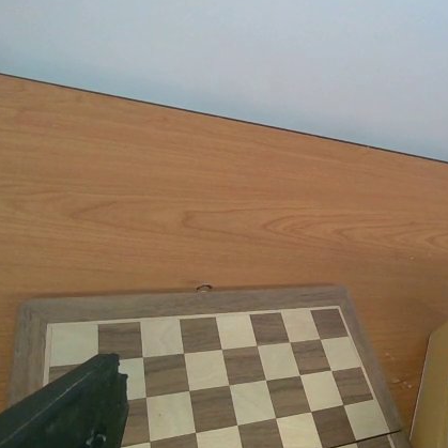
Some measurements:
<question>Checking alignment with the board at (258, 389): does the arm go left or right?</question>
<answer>Left.</answer>
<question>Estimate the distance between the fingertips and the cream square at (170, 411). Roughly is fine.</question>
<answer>23cm.</answer>
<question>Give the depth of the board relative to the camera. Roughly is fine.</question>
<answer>32cm.</answer>
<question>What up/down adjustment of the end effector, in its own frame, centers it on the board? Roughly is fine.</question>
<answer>Down: 18cm.</answer>
